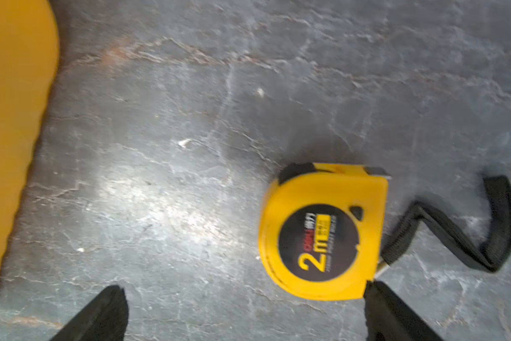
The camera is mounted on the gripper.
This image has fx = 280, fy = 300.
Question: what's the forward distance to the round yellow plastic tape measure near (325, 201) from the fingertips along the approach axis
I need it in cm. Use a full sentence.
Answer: Looking down the gripper's axis, the fingertips are behind the round yellow plastic tape measure near (325, 201) by 3.7 cm.

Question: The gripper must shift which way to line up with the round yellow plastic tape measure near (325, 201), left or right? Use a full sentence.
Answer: To grasp the round yellow plastic tape measure near (325, 201), the jaws have to slide right.

